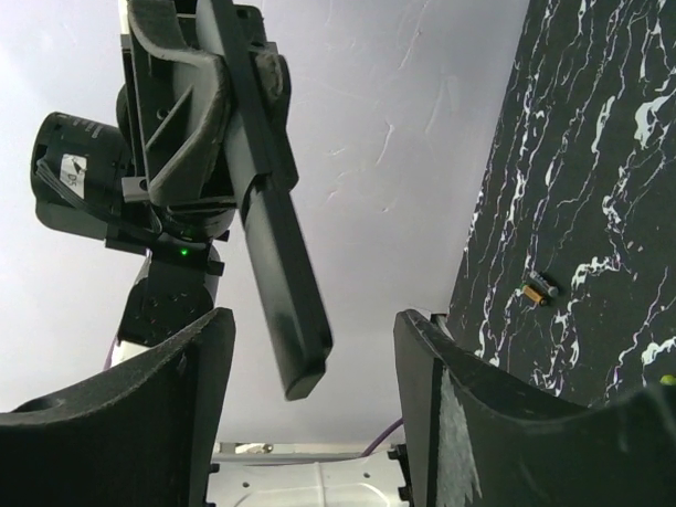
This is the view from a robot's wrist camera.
Input: What distance separates the surface at (640, 450) from the surface at (214, 366)?
Output: 10.4 cm.
Input: Is the separation between the surface at (428, 265) and the camera under 200 cm? (yes/no)
Output: Yes.
Input: From the viewpoint of this shot, is the surface at (136, 314) under 40 cm away? (yes/no)
Output: Yes.
Input: Please give distance of the surface at (224, 435) from the surface at (428, 265).
Output: 45.2 cm.
Input: What distance is the surface at (316, 197) from the camera at?
Output: 67.9 cm.
Input: Less than 2.1 cm between the lens and the surface at (640, 450)? (yes/no)
Output: No.
Input: How far away does the surface at (224, 435) sit from the point where this was shot?
Output: 81.7 cm.
Input: For this image, determine the depth of the surface at (214, 366).
Output: 12.3 cm.
